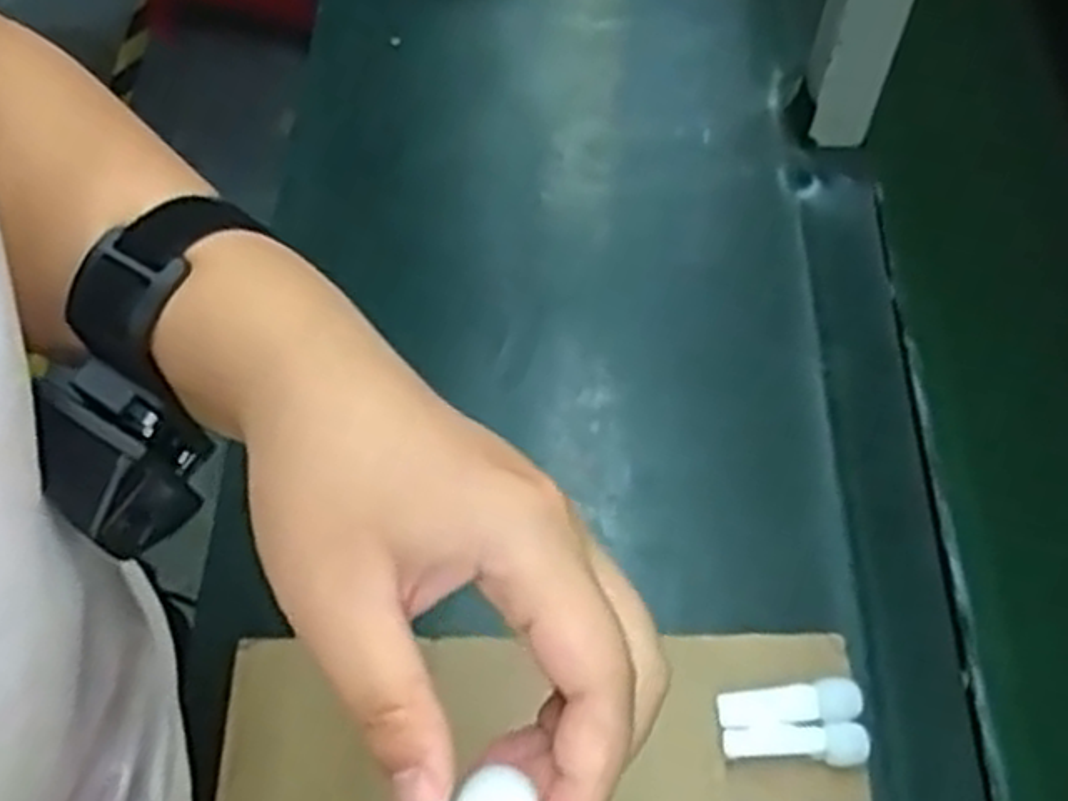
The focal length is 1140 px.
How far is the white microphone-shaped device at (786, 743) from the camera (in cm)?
51.4
